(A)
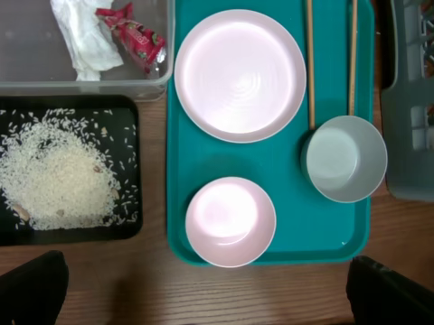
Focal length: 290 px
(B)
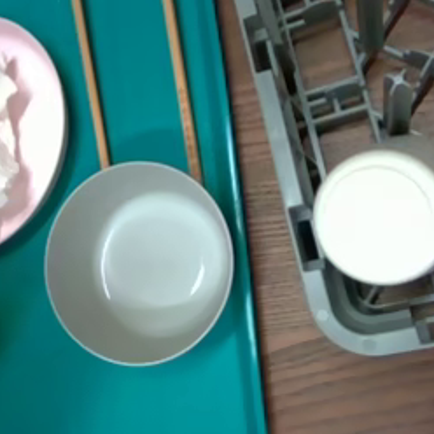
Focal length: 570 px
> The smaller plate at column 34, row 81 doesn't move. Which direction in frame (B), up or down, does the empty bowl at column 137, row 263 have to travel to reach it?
up
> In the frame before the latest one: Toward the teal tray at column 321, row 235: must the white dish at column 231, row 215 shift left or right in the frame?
right
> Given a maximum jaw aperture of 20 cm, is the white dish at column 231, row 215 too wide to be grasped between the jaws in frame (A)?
no
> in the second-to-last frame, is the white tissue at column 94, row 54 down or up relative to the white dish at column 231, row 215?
up
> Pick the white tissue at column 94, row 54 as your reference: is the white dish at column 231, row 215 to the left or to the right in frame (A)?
right
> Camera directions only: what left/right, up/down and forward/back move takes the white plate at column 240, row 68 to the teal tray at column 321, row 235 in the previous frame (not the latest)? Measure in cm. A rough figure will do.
13 to the right, then 25 down, then 2 forward
